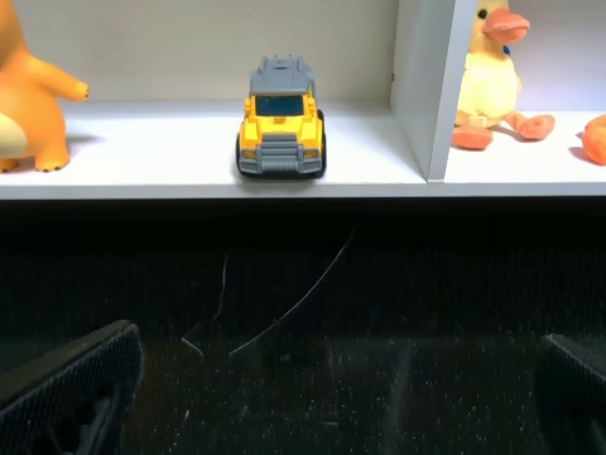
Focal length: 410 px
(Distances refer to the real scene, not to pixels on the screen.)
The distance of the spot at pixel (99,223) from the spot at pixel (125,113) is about 118 mm.
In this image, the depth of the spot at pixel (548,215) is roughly 417 mm.
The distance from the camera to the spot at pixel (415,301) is 321 mm.
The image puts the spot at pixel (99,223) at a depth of 426 mm.
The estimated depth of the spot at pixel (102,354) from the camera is 95 mm.
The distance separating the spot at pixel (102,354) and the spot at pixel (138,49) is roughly 414 mm.
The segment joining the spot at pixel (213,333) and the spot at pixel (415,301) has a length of 157 mm.
